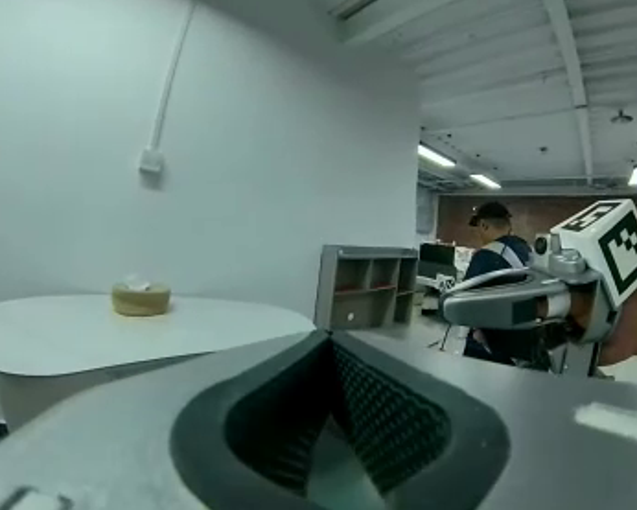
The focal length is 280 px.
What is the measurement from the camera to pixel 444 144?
3797 millimetres

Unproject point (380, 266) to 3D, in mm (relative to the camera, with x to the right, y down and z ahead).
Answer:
(441, 85, 1989)

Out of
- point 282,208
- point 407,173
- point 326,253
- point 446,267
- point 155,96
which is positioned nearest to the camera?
point 155,96

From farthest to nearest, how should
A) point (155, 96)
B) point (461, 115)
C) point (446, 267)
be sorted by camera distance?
point (446, 267), point (461, 115), point (155, 96)

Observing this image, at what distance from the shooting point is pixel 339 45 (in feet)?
5.017

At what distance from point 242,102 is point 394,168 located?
1303 millimetres

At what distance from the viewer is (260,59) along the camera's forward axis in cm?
124.0

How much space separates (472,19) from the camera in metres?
1.283

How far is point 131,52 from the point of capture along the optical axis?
87.4 cm

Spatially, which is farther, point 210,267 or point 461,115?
point 461,115

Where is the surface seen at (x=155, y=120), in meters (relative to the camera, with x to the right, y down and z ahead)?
(-0.725, -0.563, 1.022)

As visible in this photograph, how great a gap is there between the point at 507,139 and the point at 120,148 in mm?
4366

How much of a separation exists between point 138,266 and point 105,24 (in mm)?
1087

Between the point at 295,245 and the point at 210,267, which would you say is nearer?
the point at 210,267

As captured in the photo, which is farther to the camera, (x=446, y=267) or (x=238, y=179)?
(x=446, y=267)

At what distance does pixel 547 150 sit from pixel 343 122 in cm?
375.8

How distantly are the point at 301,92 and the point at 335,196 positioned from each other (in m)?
0.675

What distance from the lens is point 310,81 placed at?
1.457 m

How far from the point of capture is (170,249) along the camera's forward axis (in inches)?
46.73

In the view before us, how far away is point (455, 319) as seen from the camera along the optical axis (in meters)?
0.241

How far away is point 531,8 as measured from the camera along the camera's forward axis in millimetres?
1022

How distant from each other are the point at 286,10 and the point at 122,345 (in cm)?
183.8

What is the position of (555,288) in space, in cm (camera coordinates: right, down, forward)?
(21.2, 3.9, 21.0)
